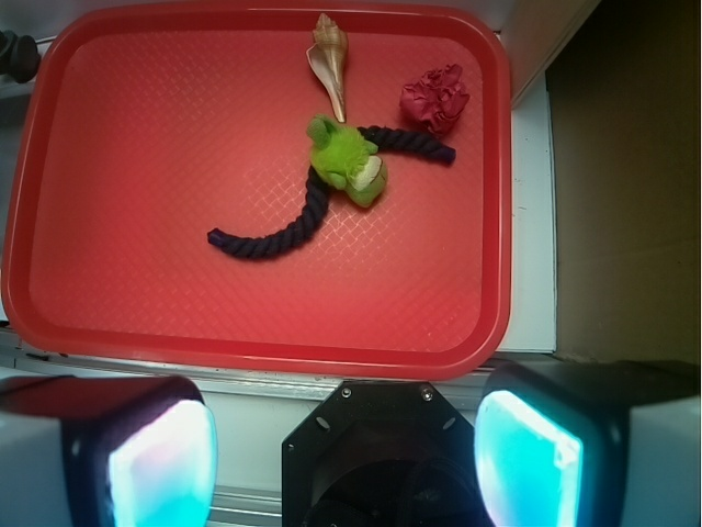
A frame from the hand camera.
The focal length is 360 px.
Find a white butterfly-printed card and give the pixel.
This photo doesn't show any white butterfly-printed card.
So how far away from us is the surface at x=191, y=122 in this picture? Answer in a sentence.
In camera coordinates, the surface at x=191, y=122 has a depth of 12.0 inches.
